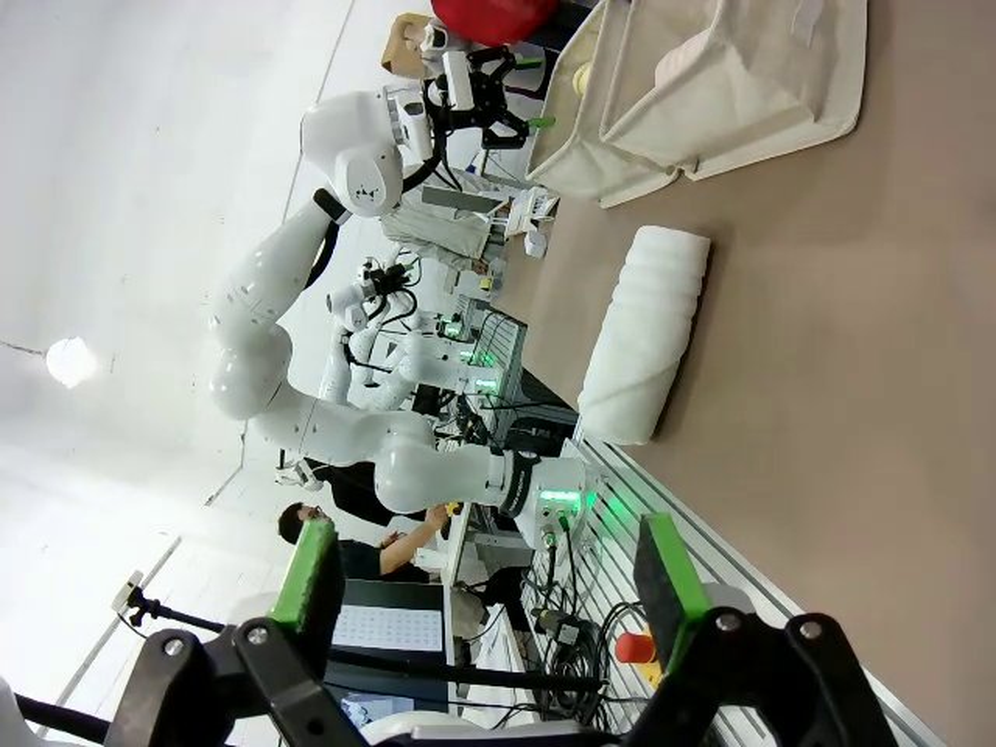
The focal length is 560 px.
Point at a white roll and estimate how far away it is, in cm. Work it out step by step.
Pixel: (646, 330)
Opposite edges: (609, 442), (679, 231)
Apparent size = √((679 − 609)² + (442 − 231)²) = 222 px
Real size ≈ 21.3 cm
Depth = focal length × real size ÷ apparent size = 560 × 21.3 ÷ 222 = 53.7 cm
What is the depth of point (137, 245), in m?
4.468
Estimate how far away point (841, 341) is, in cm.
32.5
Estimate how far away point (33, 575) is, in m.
2.703
